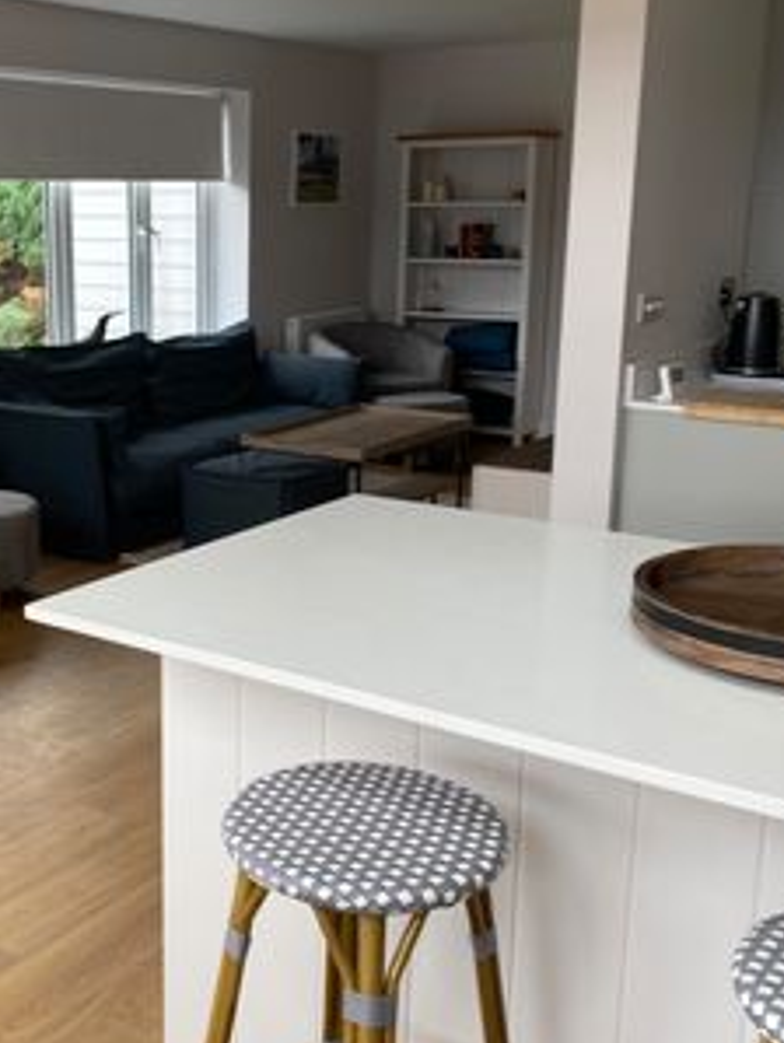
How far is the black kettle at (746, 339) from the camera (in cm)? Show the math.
Edges: (750, 291), (750, 377)
Real size ≈ 25.7 cm
Size in the image = 377 − 291 = 86 px
Focal length ≈ 1340 px
Distance = focal length × real size / size in the image = 1340 × 25.7 / 86 = 400.4 cm
